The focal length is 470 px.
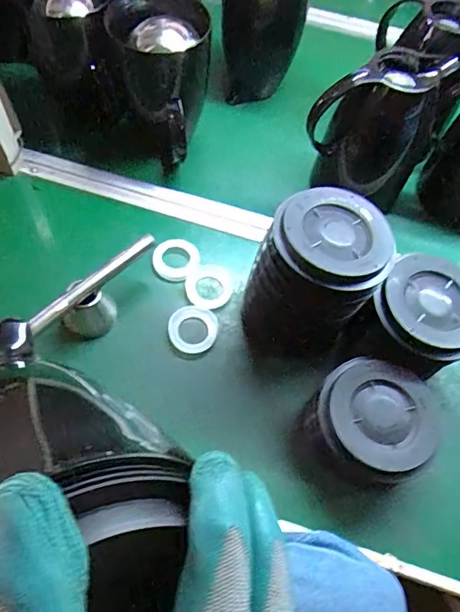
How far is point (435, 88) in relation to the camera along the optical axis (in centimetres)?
55.3

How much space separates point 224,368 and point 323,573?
229 mm

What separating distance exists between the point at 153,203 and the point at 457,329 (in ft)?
1.387

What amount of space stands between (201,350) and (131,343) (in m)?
0.082

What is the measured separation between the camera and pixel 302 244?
453 mm

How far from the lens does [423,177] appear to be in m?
0.709

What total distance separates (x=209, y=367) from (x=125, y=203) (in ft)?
0.893

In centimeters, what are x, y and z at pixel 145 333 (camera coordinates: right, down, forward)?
(-10.0, 3.2, 55.7)

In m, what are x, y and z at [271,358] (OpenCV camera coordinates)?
(0.049, 0.061, 0.563)

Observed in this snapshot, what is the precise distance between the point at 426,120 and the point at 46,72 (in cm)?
57.0

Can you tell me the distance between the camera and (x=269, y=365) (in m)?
0.564

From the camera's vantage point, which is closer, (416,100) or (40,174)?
(416,100)

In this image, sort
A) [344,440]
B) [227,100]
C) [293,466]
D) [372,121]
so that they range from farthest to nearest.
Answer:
[227,100], [372,121], [293,466], [344,440]

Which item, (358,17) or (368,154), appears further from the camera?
(358,17)

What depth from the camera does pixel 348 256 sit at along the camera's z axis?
45.6cm

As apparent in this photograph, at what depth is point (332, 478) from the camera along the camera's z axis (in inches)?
20.29

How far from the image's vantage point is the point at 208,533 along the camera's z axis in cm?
13.8

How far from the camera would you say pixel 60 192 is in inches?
25.84

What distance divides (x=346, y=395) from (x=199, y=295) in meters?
0.217

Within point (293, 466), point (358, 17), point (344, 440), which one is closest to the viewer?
point (344, 440)

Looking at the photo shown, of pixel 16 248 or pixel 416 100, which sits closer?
pixel 416 100

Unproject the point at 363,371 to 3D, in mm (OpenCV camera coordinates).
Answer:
(139, 68, 499)

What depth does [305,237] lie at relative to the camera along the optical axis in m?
0.456
